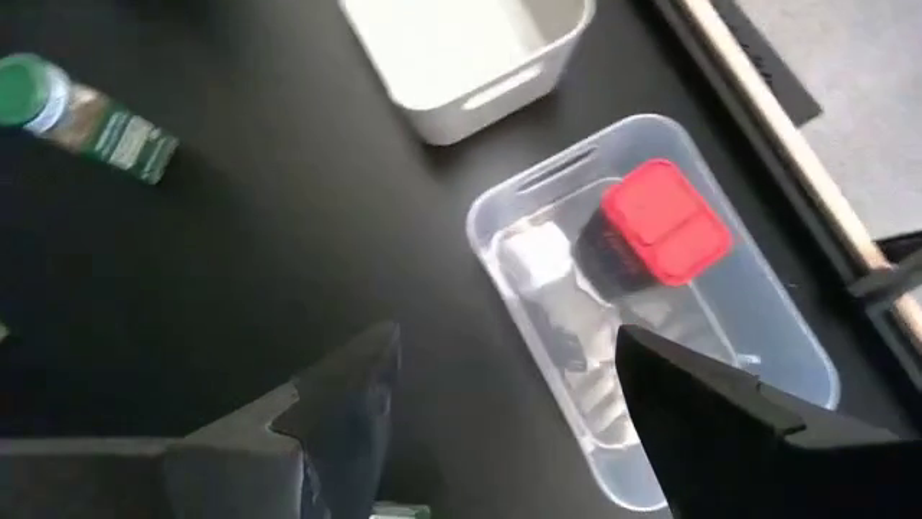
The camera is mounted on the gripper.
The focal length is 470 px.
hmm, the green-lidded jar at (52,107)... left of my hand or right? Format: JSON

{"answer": "left"}

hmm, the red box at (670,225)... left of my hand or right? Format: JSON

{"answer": "right"}

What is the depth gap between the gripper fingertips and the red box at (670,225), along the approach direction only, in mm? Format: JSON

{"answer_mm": 153}

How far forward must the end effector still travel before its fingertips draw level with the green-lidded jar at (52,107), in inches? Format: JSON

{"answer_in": 7.8}

